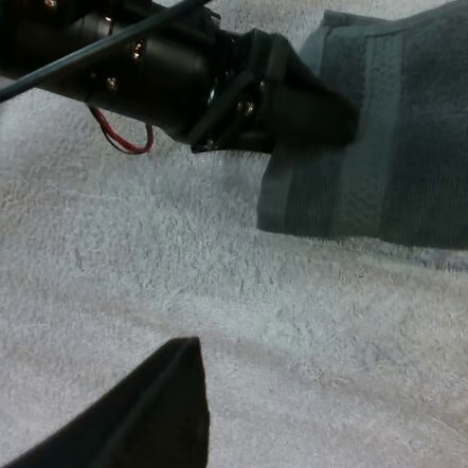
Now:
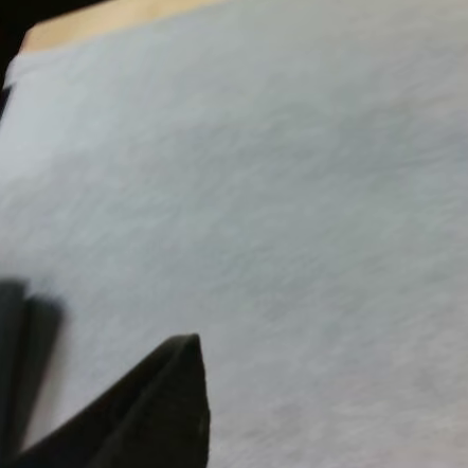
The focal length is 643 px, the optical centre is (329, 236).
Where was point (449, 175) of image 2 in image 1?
out of view
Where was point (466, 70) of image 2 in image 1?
out of view
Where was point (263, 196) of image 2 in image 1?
out of view
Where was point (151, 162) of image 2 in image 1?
out of view
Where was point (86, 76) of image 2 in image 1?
out of view
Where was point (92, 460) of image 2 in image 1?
on the gripper
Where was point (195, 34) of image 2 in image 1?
out of view
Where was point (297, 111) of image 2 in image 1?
out of view
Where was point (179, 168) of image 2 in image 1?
out of view
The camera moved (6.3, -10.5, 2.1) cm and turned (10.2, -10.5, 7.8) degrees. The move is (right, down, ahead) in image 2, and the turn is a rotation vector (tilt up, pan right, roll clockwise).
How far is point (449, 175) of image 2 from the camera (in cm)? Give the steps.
Match in image 1: out of view, so can't triangulate
Estimated depth ≈ 42.2 cm
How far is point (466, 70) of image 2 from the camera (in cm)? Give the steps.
Match in image 1: out of view, so can't triangulate
Estimated depth ≈ 44.3 cm
